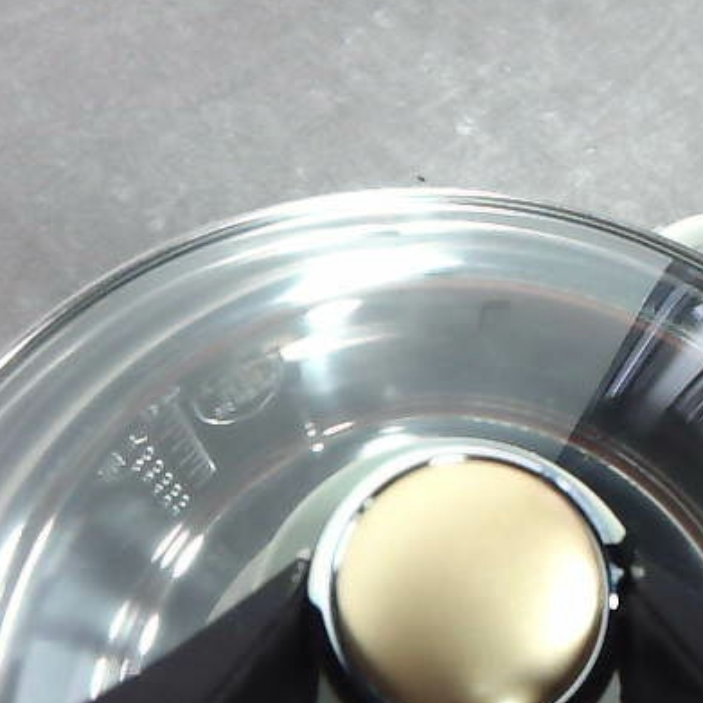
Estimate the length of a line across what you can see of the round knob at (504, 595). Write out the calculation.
Real span ≈ 3.5 cm
Endpoints: (337, 595), (605, 595)
Apparent span = 605 - 337 = 268 px
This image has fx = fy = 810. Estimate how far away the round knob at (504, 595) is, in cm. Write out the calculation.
Distance from the camera = focal length * real span / apparent span = 810 * 3.5 / 268 = 10.6 cm
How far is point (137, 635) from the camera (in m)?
0.193
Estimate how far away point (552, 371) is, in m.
0.214
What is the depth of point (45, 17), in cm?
43.7
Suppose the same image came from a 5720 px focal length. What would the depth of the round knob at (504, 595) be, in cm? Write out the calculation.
Distance from the camera = focal length * real span / apparent span = 5720 * 3.5 / 268 = 74.7 cm
